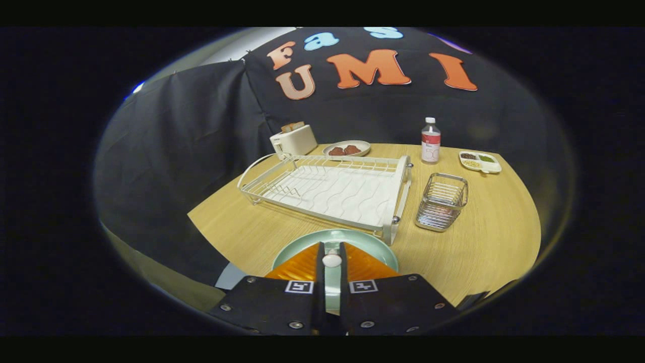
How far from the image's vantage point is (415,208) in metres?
0.305

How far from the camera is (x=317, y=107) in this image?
77.0 centimetres

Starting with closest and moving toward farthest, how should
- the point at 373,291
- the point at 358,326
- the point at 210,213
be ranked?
the point at 358,326 → the point at 373,291 → the point at 210,213

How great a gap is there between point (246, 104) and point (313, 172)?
36.97 inches

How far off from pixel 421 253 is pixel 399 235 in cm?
5.8

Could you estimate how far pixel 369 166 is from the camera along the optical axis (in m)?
0.504

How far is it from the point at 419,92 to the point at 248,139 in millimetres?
1180

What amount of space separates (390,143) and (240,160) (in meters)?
1.097

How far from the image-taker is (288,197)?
47.3cm

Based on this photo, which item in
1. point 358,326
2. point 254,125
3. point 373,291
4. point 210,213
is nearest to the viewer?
point 358,326

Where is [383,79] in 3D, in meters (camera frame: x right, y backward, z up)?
(0.271, -0.506, 0.545)

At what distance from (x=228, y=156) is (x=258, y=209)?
2.849ft

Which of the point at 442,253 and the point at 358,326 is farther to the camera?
the point at 442,253

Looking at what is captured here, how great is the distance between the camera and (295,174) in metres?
0.588

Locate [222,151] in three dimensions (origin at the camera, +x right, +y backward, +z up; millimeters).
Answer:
(-784, -961, 365)

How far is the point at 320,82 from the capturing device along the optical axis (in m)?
0.664

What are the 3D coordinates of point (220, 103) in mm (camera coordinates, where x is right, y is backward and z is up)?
(-799, -810, 732)

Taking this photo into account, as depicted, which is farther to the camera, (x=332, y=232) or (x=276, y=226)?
(x=276, y=226)

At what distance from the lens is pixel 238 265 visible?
0.297m

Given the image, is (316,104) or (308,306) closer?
(308,306)

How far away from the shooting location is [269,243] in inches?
13.12

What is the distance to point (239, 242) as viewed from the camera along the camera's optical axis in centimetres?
35.7

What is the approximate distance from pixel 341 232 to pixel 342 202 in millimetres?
132
